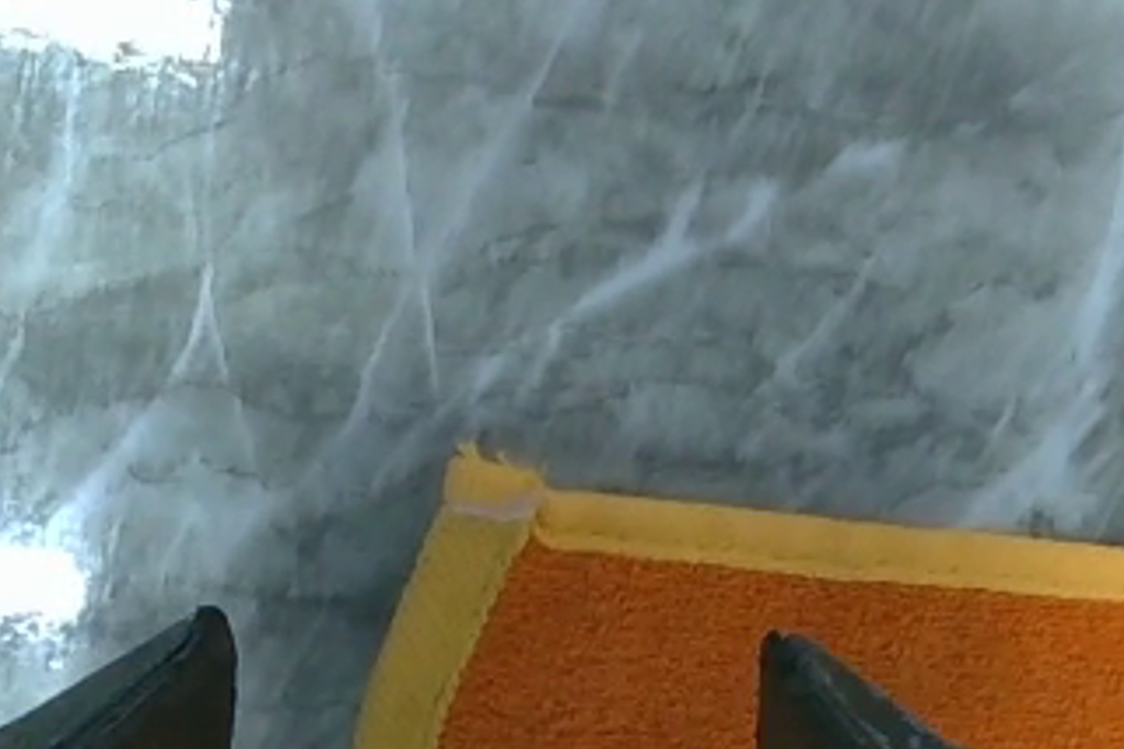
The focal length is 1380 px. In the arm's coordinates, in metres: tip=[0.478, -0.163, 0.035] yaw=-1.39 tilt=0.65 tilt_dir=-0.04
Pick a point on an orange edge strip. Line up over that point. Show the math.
Orange edge strip: pixel (498, 505)
Going straight down, the gripper lands at: (473, 606)
Offset right in the picture ≈ 0.002 m
Offset up in the picture ≈ 0.013 m
Picture right, in the arm's axes = (cos(yaw), sin(yaw)) = (cos(-1.39), sin(-1.39)) = (0.180, -0.984)
Picture up, in the arm's axes = (-sin(yaw), cos(yaw)) = (0.984, 0.180)
Move = offset right × picture right + offset up × picture up = 0.002 × (0.180, -0.984) + 0.013 × (0.984, 0.180) = (0.013, 0.000) m
New position = tip + move = (0.478, -0.163) + (0.013, 0.000) = (0.491, -0.163) m
Length of the move = √(0.013² + 0.000²) = 0.013 m
Lined up before moving (within 0.02 m)? 0.013 < 0.02, so yes
